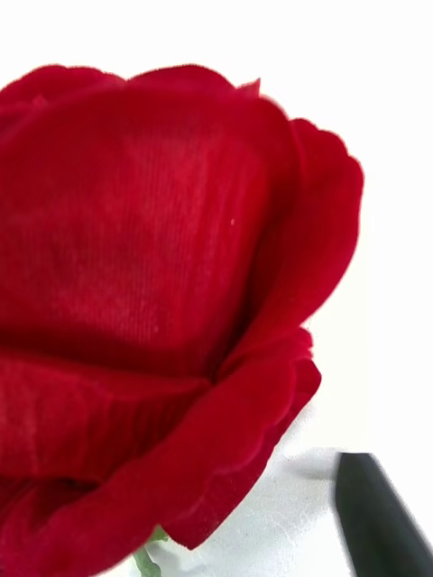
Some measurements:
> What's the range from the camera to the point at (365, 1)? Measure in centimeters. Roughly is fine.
8 cm
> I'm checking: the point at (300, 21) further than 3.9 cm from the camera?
yes
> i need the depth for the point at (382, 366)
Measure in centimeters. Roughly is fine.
10 cm
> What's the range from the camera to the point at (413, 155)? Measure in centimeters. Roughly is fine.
8 cm
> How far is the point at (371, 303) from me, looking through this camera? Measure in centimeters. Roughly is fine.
9 cm
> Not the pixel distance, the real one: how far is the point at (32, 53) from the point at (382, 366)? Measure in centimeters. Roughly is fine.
12 cm
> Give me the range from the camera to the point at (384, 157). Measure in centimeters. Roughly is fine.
8 cm
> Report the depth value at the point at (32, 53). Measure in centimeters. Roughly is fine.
8 cm
